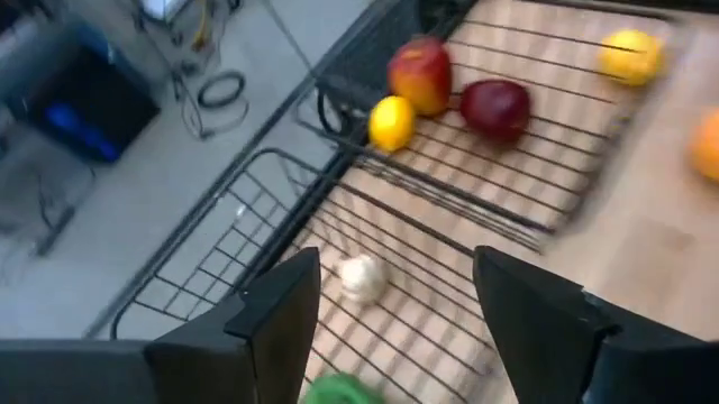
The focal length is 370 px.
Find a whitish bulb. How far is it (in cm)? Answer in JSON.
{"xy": [360, 278], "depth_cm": 34.9}
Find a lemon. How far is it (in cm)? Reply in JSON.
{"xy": [391, 121], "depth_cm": 42.1}
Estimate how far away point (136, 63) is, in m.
2.248
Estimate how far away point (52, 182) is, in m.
2.208
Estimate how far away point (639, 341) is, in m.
0.055
